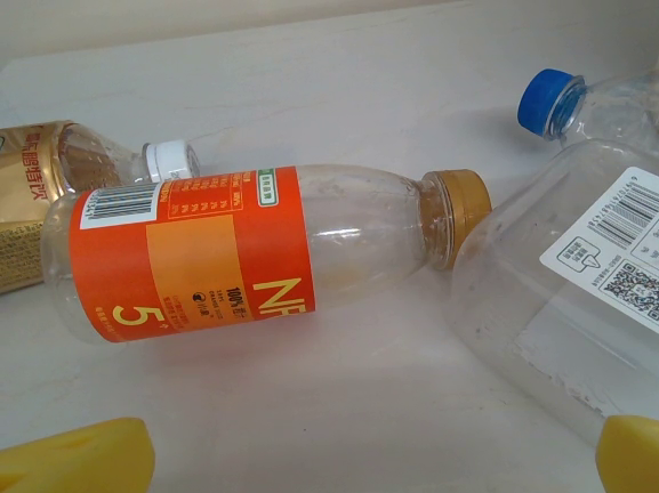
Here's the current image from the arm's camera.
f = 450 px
> Across the image, toward the brown-labelled bottle at (40, 193), which way does the orange-labelled bottle at (228, 257) need to go? Left or right?
left
> Is it true that advancing the gripper 100 mm would make its fingertips overshoot the orange-labelled bottle at (228, 257)? Return a boolean.
true
> gripper needs to back off from the orange-labelled bottle at (228, 257) — up or down in the frame?
down
